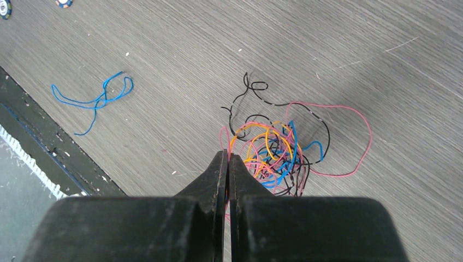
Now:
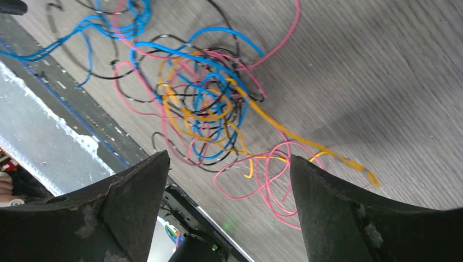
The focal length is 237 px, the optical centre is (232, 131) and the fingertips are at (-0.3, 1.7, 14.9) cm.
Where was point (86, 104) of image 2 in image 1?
[83, 164]
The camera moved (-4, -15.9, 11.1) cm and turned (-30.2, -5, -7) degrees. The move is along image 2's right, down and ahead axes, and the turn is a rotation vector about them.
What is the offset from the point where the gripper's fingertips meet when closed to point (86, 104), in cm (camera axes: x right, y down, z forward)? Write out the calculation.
Same point in image 1: (83, 164)
Lens distortion: small
With the camera's turn undone = (83, 164) rotated by (30.2, 5, 7) degrees = (104, 17)
Shift in y = 17 - 104 = -87 px
Pixels from centre = 17 - 131 = -114 px
Depth = (focal length * move down - pixels from centre * move ahead) / shift = (237 * (-15.9) - (-114) * 11.1) / (-87) = (-3768.3 - (-1265.4)) / (-87) = -2502.9 / (-87) = 28.8 cm
Right of the camera: about -18.0 cm
Down from the camera: about -3.3 cm
Offset = (right, down, depth) - fingertips = (-18.0, -3.3, 28.8) - (-0.3, 1.7, 14.9) = (-17.7, -5.0, 13.9) cm
Between the fingers? no
